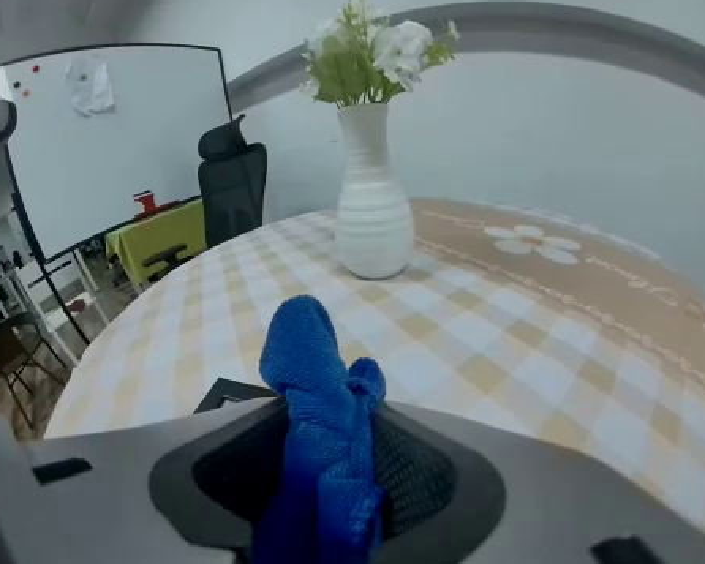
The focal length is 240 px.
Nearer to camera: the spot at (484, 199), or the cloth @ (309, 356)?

the cloth @ (309, 356)

